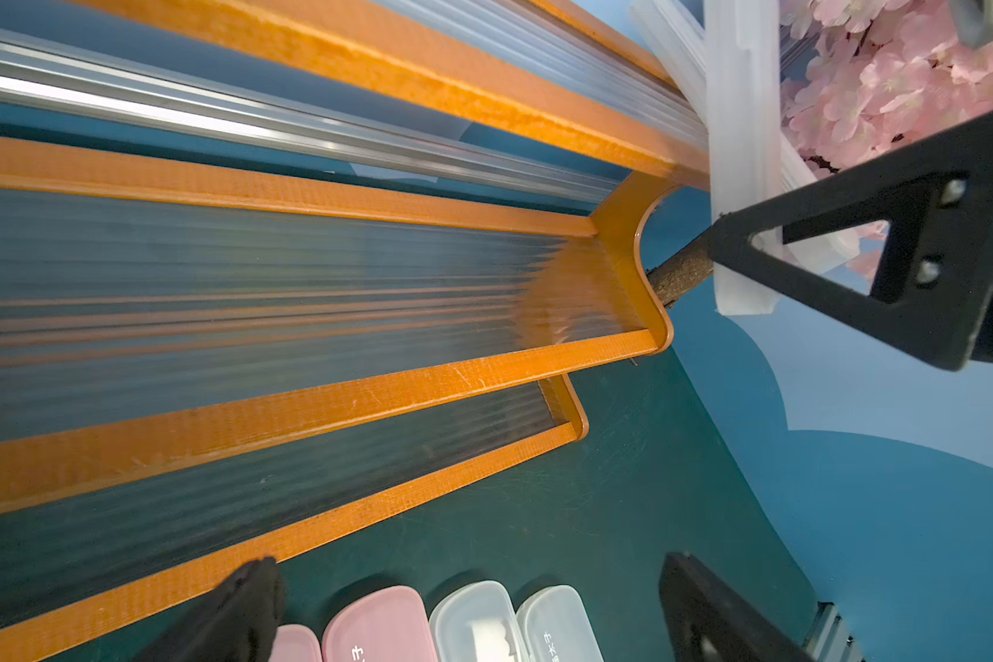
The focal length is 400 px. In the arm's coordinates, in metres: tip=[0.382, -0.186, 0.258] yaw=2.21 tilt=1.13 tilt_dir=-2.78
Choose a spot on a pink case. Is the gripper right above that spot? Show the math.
Pink case: at (379, 631)
Spot straight below the gripper: (352, 585)
Error right in the picture ≈ 0.061 m
Error up in the picture ≈ -0.018 m
Picture right, in the arm's axes = (cos(yaw), sin(yaw)) = (cos(2.21), sin(2.21)) = (-0.597, 0.803)
Picture up, in the arm's axes = (-sin(yaw), cos(yaw)) = (-0.803, -0.597)
Move = error right × picture right + error up × picture up = 0.061 × (-0.597, 0.803) + (-0.018) × (-0.803, -0.597) = (-0.022, 0.060) m
Target = tip + move = (0.382, -0.186) + (-0.022, 0.060) = (0.360, -0.126) m
Distance to move = √((-0.022)² + 0.060²) = 0.064 m
Lined up (within 0.02 m)? 0.064 ≥ 0.02, so no
